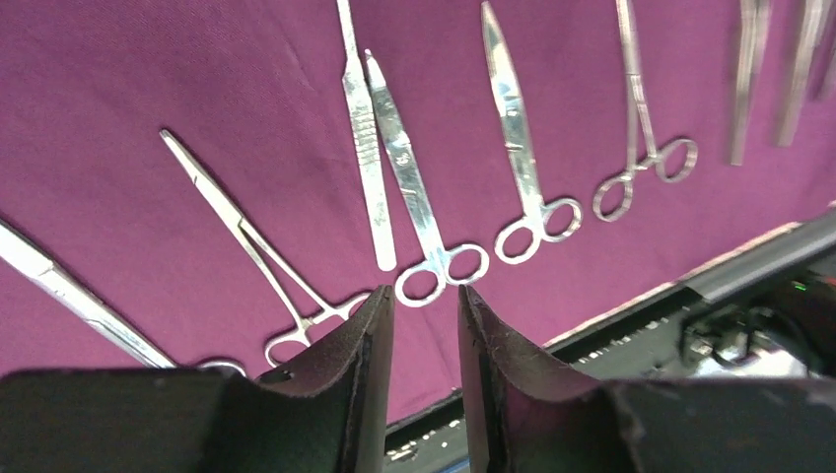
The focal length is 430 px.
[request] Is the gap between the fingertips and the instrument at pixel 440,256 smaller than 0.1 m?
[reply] Yes.
